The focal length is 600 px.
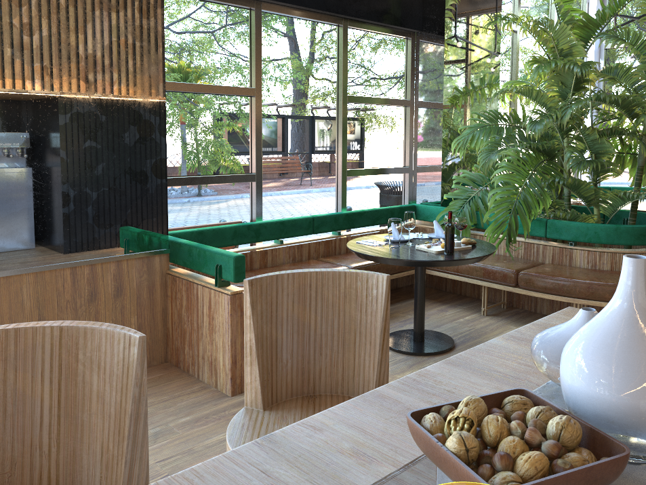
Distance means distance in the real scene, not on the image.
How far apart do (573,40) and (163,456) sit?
4713mm

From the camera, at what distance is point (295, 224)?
5.17 metres

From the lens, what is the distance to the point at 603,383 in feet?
2.06

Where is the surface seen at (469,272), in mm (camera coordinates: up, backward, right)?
(-260, -5187, 1275)

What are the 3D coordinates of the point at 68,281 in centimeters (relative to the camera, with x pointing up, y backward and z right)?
(-22, -379, -151)

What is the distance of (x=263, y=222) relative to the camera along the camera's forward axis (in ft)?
16.3

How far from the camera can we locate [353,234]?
566 centimetres

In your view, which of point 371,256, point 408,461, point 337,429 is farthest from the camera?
point 371,256

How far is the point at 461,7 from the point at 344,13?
4.62 ft

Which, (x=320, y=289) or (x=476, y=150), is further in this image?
(x=476, y=150)

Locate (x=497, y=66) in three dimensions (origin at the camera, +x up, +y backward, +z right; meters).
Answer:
(1.96, -6.44, 1.94)

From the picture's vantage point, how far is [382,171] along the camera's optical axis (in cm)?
600

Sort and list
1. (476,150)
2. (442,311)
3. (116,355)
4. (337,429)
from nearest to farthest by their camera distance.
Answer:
1. (337,429)
2. (116,355)
3. (442,311)
4. (476,150)

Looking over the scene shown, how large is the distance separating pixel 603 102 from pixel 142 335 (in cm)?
534

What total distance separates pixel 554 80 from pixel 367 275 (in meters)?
4.50

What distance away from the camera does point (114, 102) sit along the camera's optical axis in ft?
12.4

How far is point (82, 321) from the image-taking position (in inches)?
58.2

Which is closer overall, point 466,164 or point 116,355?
point 116,355

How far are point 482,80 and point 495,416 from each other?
6.19 meters

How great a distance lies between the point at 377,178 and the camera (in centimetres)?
605

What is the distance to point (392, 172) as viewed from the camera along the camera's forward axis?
6.10 m

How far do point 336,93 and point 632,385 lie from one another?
5160 mm

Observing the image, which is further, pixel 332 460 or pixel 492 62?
pixel 492 62
